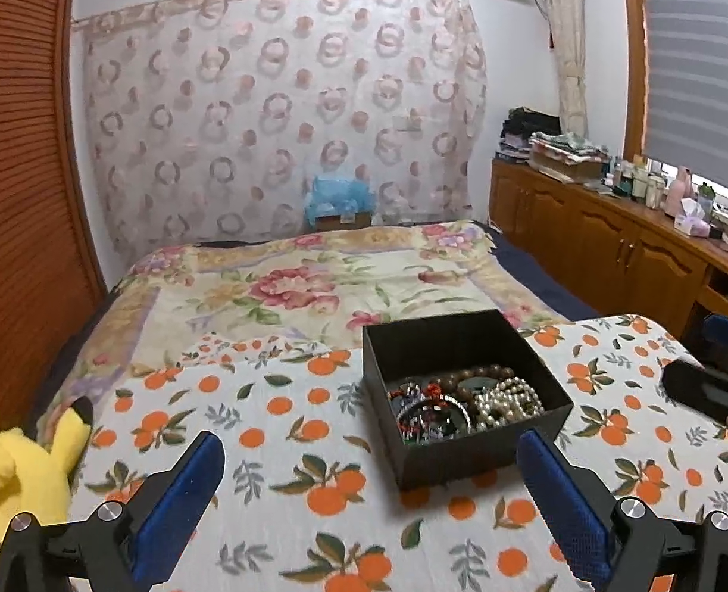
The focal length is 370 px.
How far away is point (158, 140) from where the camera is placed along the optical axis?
166.1 centimetres

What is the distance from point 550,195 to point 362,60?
1.242 m

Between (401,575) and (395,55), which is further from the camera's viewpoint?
(395,55)

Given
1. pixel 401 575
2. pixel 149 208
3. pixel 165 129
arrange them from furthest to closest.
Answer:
pixel 149 208
pixel 165 129
pixel 401 575

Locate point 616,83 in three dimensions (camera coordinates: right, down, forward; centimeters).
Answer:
(136.5, -121.5, 140.1)

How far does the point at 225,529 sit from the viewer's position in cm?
19.6

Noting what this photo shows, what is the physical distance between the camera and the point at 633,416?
264 millimetres

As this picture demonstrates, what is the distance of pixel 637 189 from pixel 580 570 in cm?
195.2

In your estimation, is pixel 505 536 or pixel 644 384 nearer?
pixel 505 536

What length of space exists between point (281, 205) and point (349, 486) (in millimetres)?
1967

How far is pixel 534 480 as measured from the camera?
0.090m

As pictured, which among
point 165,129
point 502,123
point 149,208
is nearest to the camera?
point 165,129

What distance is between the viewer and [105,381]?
622mm

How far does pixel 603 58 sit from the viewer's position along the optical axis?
4.646 feet

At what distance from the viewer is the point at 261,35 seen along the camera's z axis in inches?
60.67

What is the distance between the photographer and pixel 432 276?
3.748ft

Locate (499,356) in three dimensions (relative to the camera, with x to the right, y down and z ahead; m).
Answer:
(0.124, 0.054, 0.314)

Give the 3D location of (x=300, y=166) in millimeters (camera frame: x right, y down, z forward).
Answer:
(-357, -733, 1956)

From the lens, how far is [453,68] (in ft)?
5.898

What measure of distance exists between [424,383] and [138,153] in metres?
2.082

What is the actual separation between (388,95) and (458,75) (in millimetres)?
444

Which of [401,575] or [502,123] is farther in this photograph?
[502,123]

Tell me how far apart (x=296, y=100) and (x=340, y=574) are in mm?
2054
